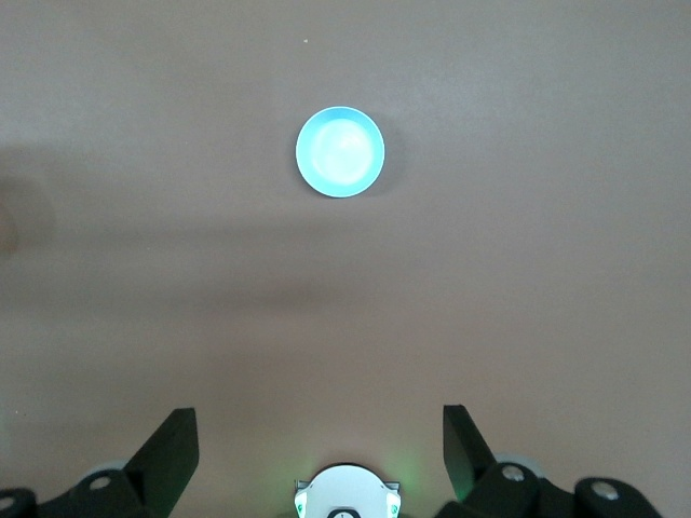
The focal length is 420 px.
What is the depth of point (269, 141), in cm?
60.6
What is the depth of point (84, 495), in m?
0.099
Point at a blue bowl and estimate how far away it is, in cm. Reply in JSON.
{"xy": [339, 150], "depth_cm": 59.6}
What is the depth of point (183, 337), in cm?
69.6
